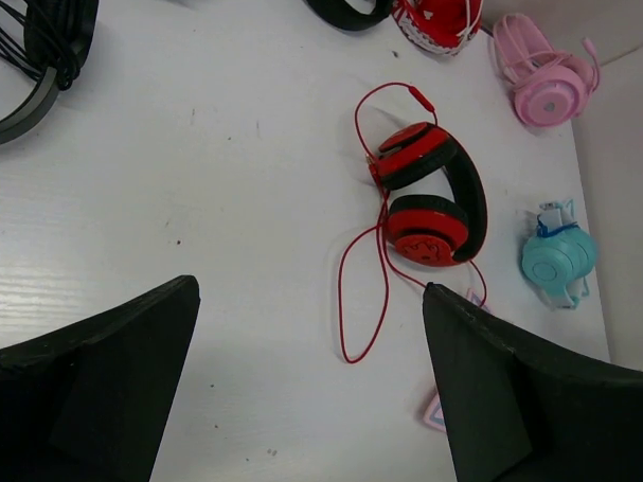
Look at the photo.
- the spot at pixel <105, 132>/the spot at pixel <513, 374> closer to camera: The spot at pixel <513, 374>.
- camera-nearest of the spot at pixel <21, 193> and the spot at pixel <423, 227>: The spot at pixel <21, 193>.
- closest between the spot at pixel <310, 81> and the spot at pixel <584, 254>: The spot at pixel <310, 81>.
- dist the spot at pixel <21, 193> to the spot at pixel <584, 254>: 0.679m.
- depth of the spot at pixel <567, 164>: 0.811m.
